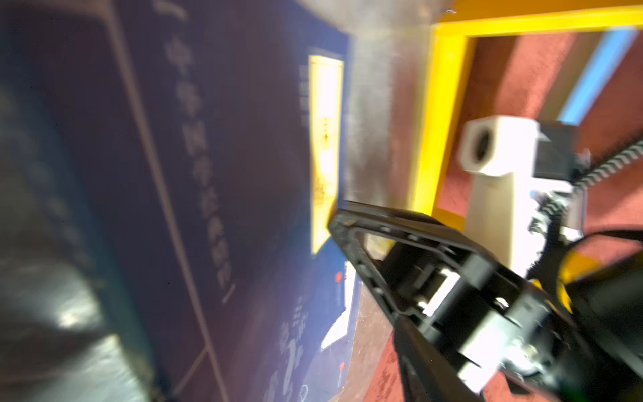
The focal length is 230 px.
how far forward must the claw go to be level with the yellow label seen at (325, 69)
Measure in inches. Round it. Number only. 3
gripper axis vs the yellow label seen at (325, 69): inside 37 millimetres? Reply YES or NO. NO
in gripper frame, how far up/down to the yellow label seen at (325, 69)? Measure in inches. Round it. up: 4
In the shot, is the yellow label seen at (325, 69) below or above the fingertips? above
